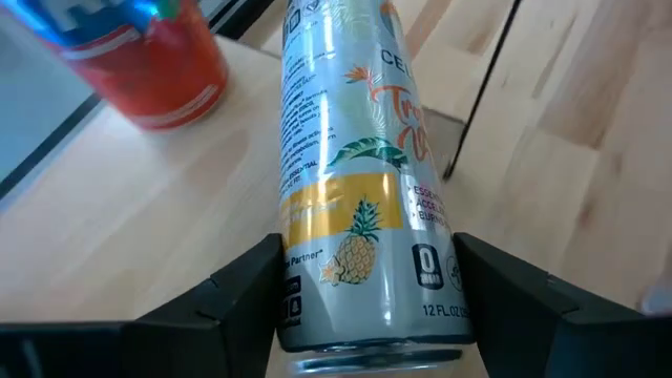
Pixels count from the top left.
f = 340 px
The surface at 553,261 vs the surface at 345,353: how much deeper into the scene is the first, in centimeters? approx. 10.2 centimeters
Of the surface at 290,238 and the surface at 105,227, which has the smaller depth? the surface at 290,238
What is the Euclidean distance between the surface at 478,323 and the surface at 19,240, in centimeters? approx. 21.8 centimeters
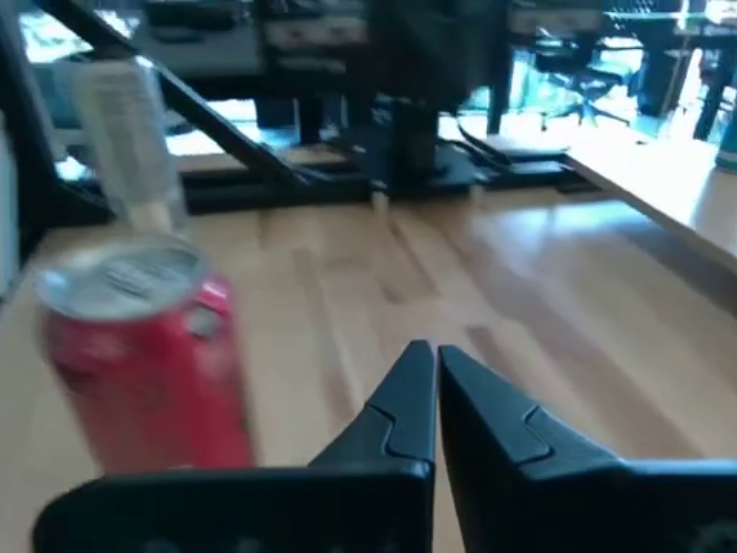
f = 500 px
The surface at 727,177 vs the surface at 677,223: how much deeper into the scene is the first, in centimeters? approx. 7.7 centimeters
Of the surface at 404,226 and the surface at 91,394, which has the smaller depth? the surface at 91,394
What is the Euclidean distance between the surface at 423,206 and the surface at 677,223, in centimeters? approx. 23.6 centimeters
